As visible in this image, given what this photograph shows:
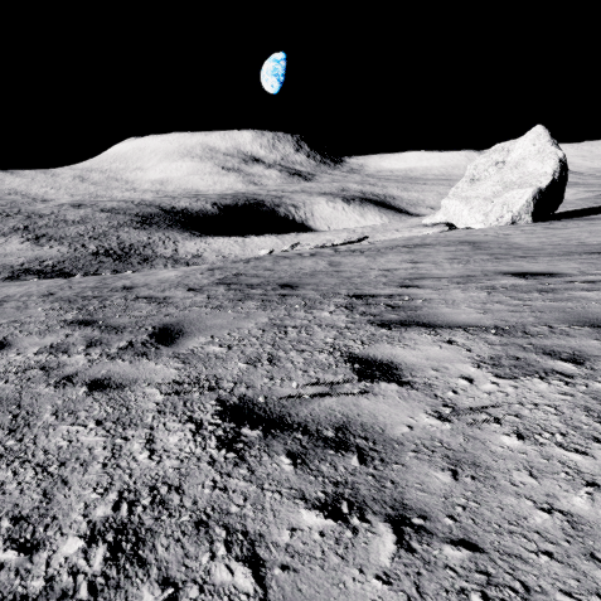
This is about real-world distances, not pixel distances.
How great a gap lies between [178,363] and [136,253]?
5769cm

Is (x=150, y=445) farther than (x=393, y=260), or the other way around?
(x=393, y=260)

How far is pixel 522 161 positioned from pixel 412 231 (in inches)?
774

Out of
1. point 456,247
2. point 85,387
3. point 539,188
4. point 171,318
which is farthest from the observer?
point 539,188

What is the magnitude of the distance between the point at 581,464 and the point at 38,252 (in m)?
65.0

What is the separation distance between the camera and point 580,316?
12.1ft

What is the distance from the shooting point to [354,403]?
2439mm

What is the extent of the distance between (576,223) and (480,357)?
18.1 meters

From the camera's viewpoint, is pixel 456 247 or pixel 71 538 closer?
pixel 71 538

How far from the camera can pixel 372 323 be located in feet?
13.6

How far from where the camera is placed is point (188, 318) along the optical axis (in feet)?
16.9

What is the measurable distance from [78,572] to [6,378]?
8.53 feet

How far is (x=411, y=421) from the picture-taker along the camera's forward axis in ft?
7.24

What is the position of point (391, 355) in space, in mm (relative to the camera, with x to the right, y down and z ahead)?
(686, 425, 3163)

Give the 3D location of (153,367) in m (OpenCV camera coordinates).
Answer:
(-1.23, 0.55, 3.27)

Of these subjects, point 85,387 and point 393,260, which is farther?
point 393,260

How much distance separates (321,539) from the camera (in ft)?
4.64

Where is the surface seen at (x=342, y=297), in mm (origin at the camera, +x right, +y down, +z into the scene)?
(611, -40, 6182)

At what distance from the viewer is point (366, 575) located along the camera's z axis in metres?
1.28

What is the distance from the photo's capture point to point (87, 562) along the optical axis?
133cm

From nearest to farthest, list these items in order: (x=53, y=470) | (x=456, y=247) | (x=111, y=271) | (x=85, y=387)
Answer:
(x=53, y=470) → (x=85, y=387) → (x=456, y=247) → (x=111, y=271)

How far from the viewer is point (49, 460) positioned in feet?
6.41

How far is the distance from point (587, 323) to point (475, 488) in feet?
8.11
